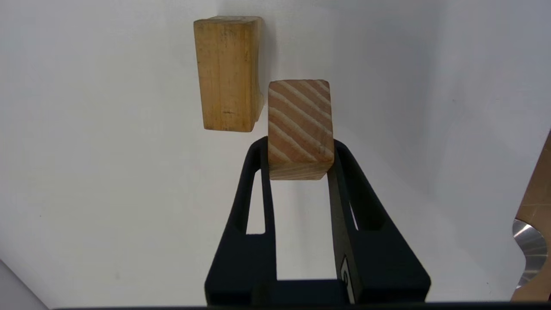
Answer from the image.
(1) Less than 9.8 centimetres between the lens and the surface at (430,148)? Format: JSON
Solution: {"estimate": false}
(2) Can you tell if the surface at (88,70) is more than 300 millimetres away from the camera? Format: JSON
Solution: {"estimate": false}
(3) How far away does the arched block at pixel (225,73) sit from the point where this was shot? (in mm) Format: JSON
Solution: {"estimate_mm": 145}
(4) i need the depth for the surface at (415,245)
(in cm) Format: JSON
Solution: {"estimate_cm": 25.6}
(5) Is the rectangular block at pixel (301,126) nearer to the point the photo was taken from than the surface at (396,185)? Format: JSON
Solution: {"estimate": true}
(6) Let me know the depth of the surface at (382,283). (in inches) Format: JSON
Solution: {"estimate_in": 2.5}
